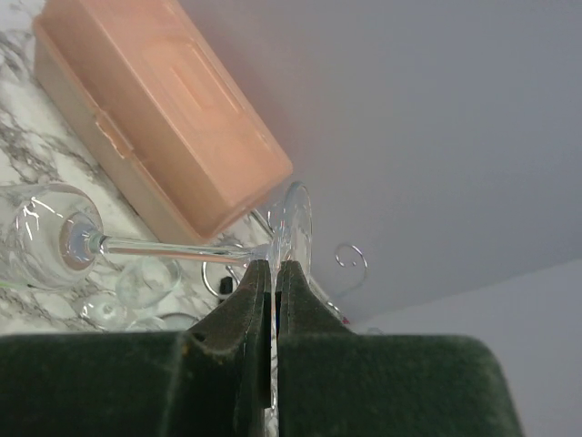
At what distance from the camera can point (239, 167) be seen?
0.55m

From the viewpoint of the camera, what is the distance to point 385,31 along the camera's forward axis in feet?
1.76

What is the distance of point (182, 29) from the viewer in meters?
0.59

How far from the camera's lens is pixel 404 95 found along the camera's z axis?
570mm

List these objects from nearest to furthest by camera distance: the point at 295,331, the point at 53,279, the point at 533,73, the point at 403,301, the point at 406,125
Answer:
the point at 295,331 → the point at 53,279 → the point at 533,73 → the point at 406,125 → the point at 403,301

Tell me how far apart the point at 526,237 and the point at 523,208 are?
54mm

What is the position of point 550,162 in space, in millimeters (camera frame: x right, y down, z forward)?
(384, -86, 527)

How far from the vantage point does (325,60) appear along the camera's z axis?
0.60 m

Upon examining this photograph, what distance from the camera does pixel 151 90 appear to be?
0.50 m

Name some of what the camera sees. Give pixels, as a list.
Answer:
- wine glass (50, 239)

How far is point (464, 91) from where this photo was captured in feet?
1.74

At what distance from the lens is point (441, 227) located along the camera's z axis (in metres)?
0.66

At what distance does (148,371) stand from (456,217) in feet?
2.22

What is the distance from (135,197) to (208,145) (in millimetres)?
181

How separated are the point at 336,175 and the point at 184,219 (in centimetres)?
30.8

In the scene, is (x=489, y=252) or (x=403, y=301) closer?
(x=489, y=252)

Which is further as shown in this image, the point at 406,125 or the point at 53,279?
the point at 406,125

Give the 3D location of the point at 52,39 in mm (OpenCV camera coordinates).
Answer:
(-361, -270, 528)
